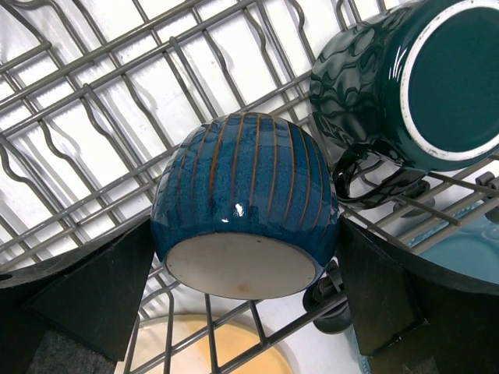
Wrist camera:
Input: open gripper how much for the blue ribbed mug near (245, 214)?
a) 4.5 centimeters b) 7.7 centimeters c) 2.7 centimeters d) 13.0 centimeters
Output: b
Input: Range to the blue ribbed mug near (245, 214)?
a) 10.8 centimeters b) 5.9 centimeters
Output: a
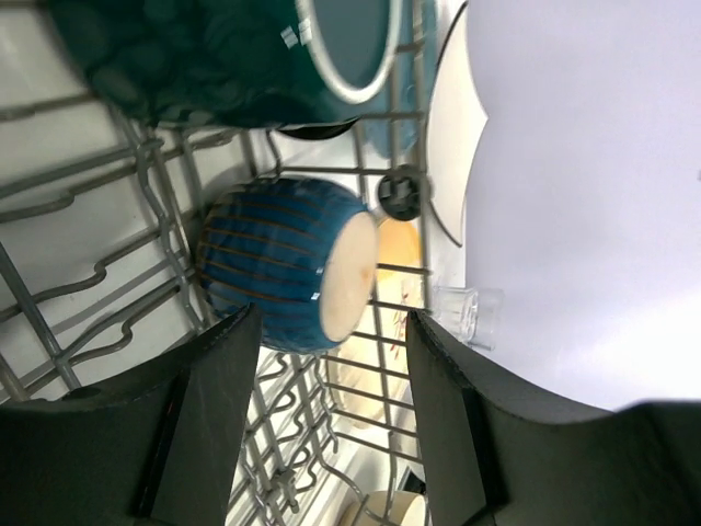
Input: open gripper how much for the blue mug near (288, 246)?
a) 4.1 centimeters b) 1.9 centimeters c) 8.7 centimeters
Output: c
Input: Range to the dark teal embossed mug near (179, 63)?
a) 7.3 centimeters b) 22.6 centimeters c) 12.9 centimeters
Output: c
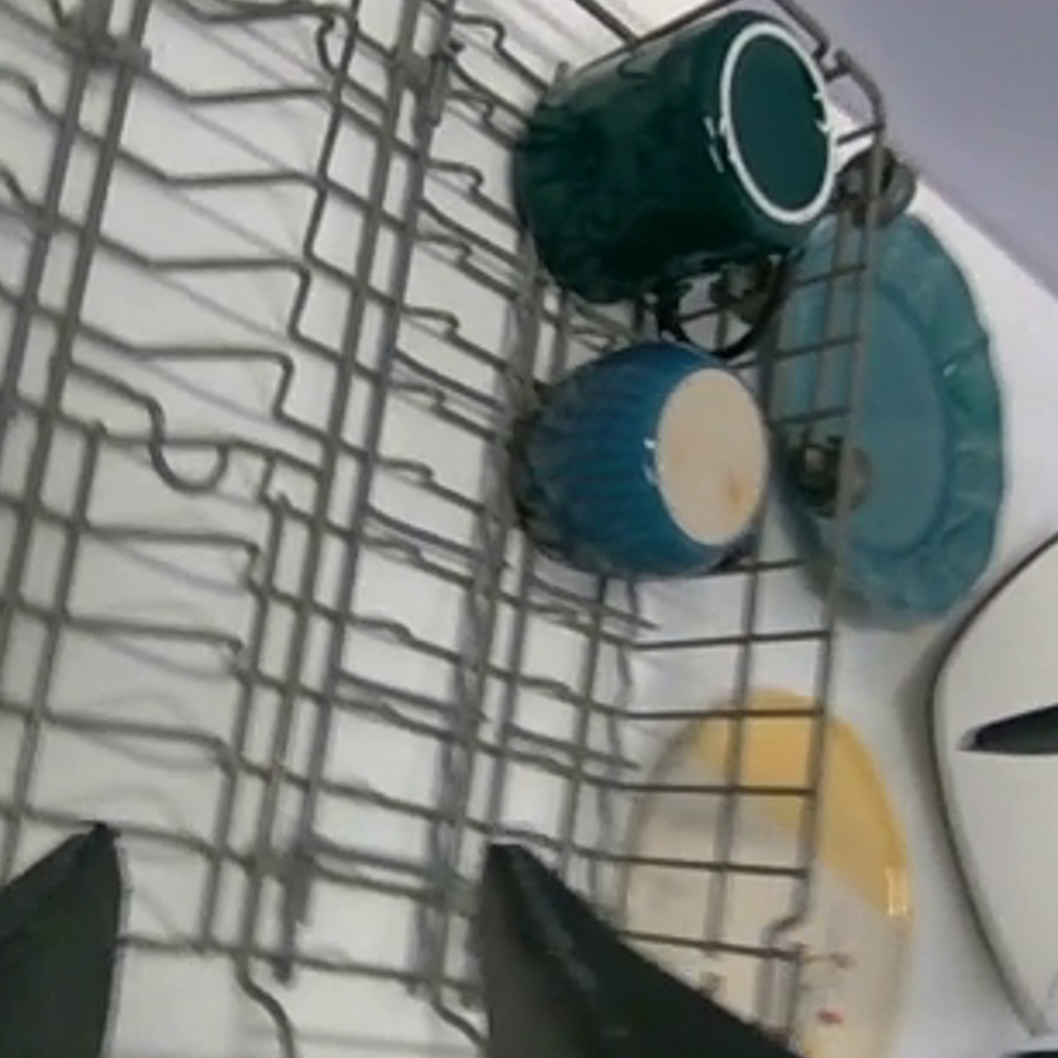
Input: open gripper how much for the dark teal embossed mug near (680, 160)?
a) 3.2 centimeters b) 11.4 centimeters c) 6.1 centimeters d) 1.7 centimeters
Output: b
Input: Range to the dark teal embossed mug near (680, 160)?
a) 46.0 centimeters b) 66.4 centimeters
Output: a
